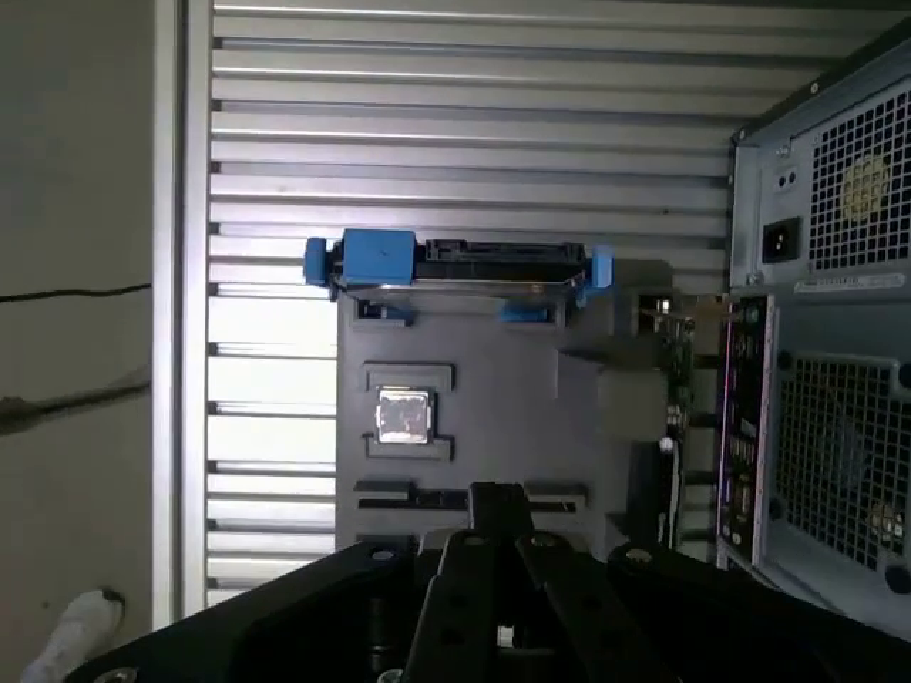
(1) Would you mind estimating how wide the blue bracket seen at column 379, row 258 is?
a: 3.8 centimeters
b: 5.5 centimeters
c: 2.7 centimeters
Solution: c
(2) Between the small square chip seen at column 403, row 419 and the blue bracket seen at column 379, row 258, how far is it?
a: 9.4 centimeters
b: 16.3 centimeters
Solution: b
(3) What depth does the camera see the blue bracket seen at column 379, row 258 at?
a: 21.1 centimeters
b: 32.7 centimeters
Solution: a
